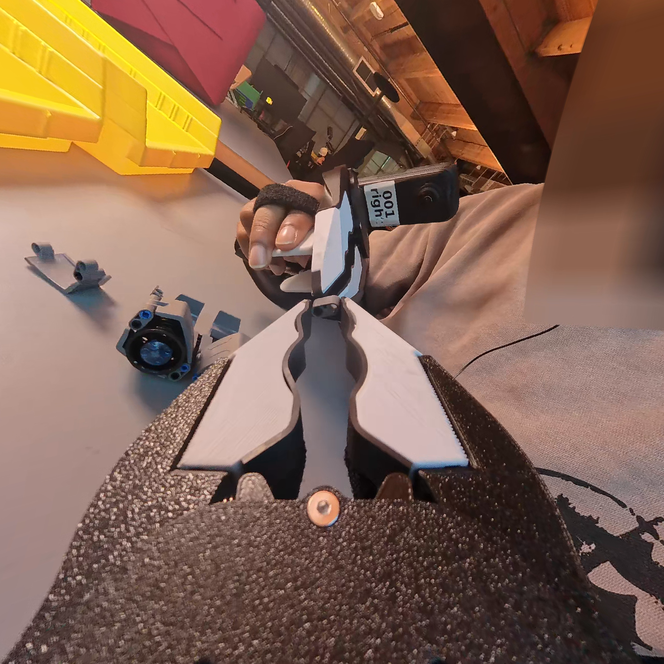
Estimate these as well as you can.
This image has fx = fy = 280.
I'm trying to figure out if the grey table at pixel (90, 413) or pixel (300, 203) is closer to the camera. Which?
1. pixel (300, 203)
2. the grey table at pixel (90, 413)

2.

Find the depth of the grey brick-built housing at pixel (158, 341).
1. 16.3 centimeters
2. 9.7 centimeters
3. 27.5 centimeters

1.

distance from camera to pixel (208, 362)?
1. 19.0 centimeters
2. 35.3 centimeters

1.

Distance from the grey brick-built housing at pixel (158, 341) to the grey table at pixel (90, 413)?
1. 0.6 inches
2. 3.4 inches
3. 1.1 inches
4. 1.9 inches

4.

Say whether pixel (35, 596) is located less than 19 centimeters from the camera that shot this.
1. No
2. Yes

2.

